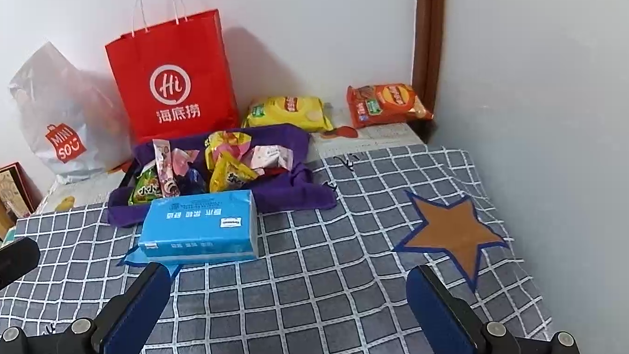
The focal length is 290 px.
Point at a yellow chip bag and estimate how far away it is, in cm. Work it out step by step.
Pixel: (305, 111)
Endpoints: (247, 114), (324, 114)
Size in the image = 324 - 247 = 77 px
True size ≈ 16.4 cm
Depth = focal length * true size / size in the image = 290 * 16.4 / 77 = 61.8 cm
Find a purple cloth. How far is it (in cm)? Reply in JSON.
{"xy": [292, 190], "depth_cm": 42.1}
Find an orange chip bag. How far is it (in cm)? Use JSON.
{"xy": [385, 103], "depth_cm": 61.3}
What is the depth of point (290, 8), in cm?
54.6
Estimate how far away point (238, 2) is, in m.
0.523
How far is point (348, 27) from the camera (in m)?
0.586
